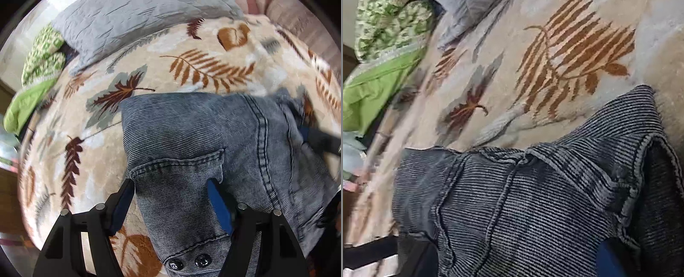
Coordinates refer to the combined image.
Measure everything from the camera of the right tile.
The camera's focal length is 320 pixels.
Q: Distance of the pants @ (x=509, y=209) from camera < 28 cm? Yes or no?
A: yes
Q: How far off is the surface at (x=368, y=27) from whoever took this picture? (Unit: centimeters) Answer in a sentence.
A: By my estimate, the surface at (x=368, y=27) is 71.4 cm from the camera.
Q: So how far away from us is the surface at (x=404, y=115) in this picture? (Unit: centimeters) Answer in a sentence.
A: The surface at (x=404, y=115) sits 68.9 cm from the camera.
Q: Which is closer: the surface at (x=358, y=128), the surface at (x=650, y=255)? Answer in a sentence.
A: Of the surface at (x=358, y=128) and the surface at (x=650, y=255), the lower depth value goes to the surface at (x=650, y=255).
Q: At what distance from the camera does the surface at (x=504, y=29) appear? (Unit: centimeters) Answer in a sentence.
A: In this image, the depth of the surface at (x=504, y=29) is roughly 39.5 cm.
